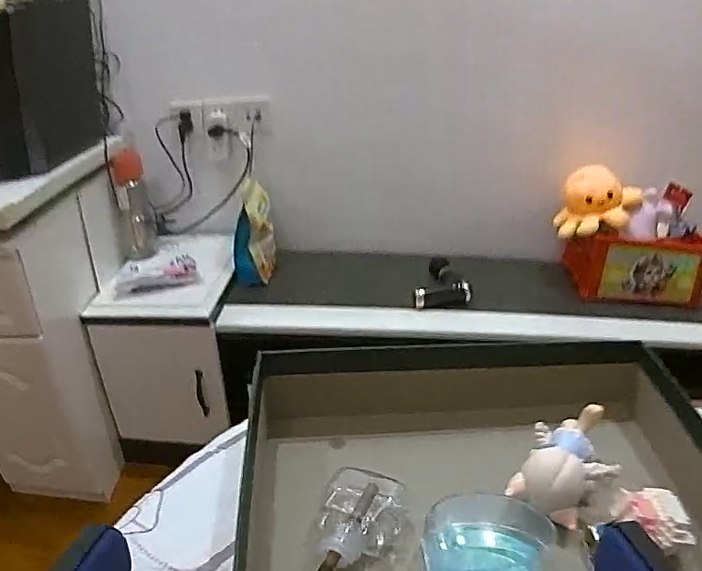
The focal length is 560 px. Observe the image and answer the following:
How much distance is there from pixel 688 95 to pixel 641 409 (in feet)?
3.90

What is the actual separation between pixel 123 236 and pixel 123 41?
0.49 meters

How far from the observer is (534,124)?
1.26 meters

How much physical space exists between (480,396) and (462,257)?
3.407 feet

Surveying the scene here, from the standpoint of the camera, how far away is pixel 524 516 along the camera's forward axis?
28.6cm

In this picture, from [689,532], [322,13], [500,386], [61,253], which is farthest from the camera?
[322,13]

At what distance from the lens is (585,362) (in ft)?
1.25

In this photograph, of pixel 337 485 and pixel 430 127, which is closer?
pixel 337 485

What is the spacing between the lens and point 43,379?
998 millimetres

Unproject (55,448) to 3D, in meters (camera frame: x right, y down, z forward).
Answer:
(-0.660, 0.340, 1.088)

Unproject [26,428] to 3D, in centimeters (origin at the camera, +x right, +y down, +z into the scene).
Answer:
(-71.4, 29.1, 105.9)

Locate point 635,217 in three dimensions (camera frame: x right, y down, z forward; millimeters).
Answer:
(635, -168, 1148)

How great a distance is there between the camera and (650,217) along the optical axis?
1.15 meters

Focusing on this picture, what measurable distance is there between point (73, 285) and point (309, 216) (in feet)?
1.95

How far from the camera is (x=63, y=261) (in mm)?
1035

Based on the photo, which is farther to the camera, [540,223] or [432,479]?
[540,223]

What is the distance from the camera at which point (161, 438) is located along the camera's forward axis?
1250mm

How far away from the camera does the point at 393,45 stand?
3.951ft

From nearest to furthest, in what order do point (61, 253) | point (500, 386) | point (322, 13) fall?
point (500, 386) → point (61, 253) → point (322, 13)

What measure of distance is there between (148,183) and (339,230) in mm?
501

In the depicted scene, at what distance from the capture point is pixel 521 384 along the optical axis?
0.38m

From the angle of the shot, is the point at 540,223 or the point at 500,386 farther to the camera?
the point at 540,223

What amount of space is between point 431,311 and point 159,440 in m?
0.70
